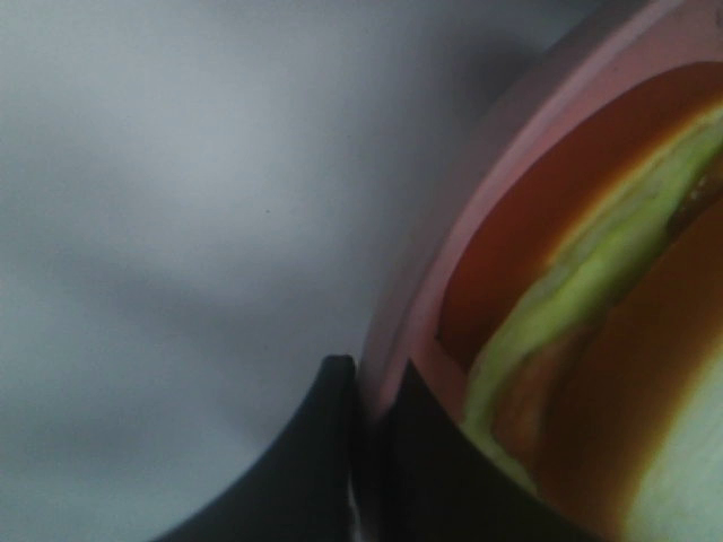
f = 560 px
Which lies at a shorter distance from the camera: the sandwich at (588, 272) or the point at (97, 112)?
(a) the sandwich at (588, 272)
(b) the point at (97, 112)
a
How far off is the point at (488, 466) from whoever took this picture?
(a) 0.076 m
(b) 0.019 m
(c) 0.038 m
a
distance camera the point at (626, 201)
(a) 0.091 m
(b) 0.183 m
a
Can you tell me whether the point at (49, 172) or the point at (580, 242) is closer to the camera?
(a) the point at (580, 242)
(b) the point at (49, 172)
a
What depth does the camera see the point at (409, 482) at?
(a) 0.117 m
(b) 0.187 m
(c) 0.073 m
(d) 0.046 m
c
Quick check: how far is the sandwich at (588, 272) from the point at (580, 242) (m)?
0.006 m
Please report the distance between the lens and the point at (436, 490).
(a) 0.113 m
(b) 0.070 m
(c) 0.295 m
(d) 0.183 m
b
